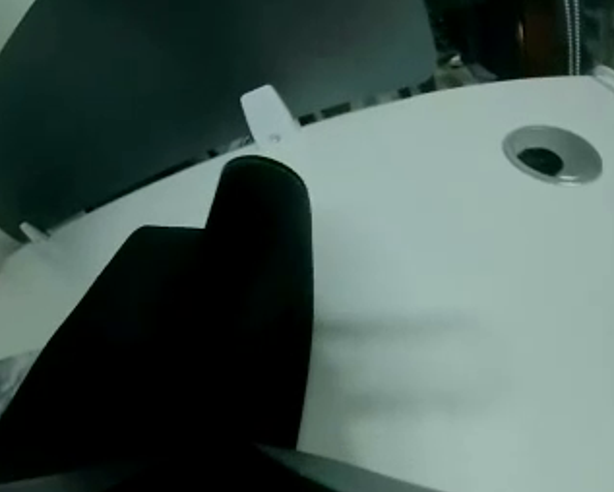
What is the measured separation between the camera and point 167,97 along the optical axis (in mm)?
282

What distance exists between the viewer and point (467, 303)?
156mm

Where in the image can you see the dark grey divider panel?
(190,22)

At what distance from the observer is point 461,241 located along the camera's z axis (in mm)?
182

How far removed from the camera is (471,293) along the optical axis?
0.522ft

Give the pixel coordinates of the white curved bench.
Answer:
[543,390]
